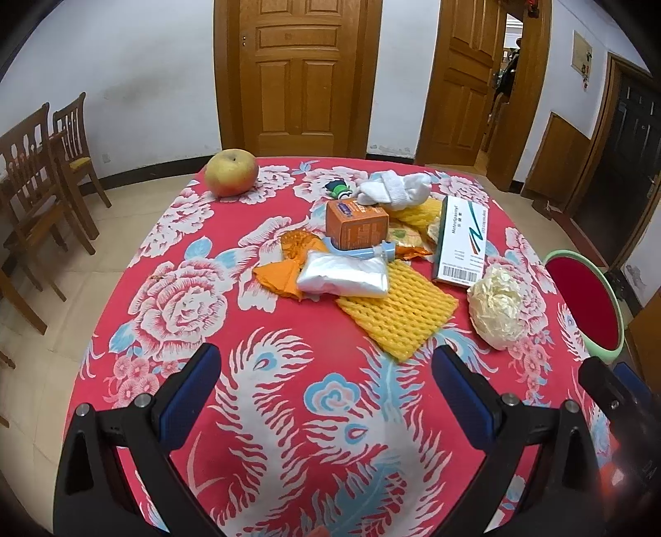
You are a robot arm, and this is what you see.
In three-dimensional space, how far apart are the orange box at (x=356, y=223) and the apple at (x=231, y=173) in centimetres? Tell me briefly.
Approximately 18.3 cm.
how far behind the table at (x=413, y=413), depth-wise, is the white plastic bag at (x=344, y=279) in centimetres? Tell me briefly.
4.0 cm more distance.
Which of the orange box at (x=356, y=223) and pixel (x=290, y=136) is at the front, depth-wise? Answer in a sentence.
It looks like the orange box at (x=356, y=223) is nearer.
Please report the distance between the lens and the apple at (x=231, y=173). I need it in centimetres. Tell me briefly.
29.1 cm.
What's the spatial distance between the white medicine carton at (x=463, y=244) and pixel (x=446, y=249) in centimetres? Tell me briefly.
About 2.0 cm apart.
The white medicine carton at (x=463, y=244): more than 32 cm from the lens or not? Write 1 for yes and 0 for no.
0
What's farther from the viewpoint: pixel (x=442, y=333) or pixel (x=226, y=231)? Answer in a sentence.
That's pixel (x=226, y=231).
